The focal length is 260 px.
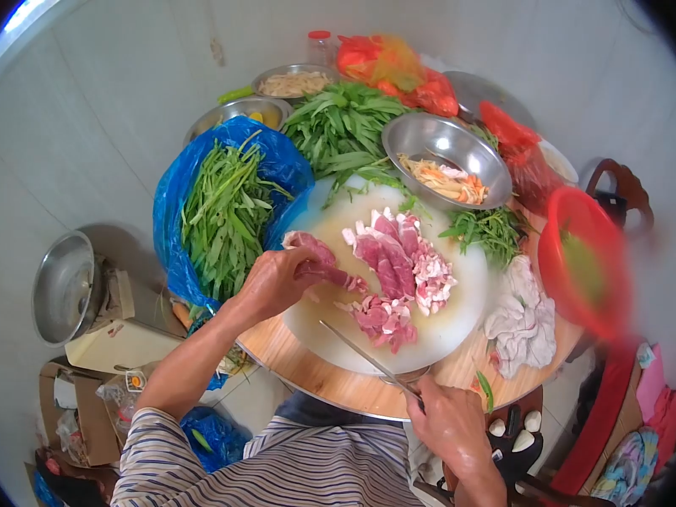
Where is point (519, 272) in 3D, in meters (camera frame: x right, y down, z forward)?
(0.383, 0.037, 0.449)

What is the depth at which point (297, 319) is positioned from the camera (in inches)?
16.41

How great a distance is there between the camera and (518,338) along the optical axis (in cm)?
37.5

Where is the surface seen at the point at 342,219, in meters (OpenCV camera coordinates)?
(0.008, -0.067, 0.510)

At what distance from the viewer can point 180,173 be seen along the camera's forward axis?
0.413m

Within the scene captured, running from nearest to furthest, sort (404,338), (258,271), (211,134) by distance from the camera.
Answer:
(258,271), (404,338), (211,134)

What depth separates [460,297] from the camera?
436 millimetres

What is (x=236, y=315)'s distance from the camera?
310mm

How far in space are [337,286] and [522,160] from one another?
60.0 centimetres

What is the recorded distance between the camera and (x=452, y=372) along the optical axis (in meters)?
0.405

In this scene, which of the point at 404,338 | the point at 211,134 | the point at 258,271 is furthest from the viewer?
the point at 211,134

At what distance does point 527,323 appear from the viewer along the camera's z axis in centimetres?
37.9

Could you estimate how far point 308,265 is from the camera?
16.01 inches

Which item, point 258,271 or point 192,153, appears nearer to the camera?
point 258,271

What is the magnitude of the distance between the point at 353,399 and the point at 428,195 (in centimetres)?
40.7

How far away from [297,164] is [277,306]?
284 mm

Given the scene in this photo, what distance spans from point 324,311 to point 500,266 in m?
0.377

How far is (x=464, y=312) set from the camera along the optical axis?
0.424m

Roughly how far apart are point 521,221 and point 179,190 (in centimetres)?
78.2

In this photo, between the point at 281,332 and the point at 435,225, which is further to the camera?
the point at 435,225

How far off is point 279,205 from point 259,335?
25.6cm

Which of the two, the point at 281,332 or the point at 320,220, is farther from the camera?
the point at 320,220

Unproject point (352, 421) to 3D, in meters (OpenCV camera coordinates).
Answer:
(0.033, 0.353, 0.465)
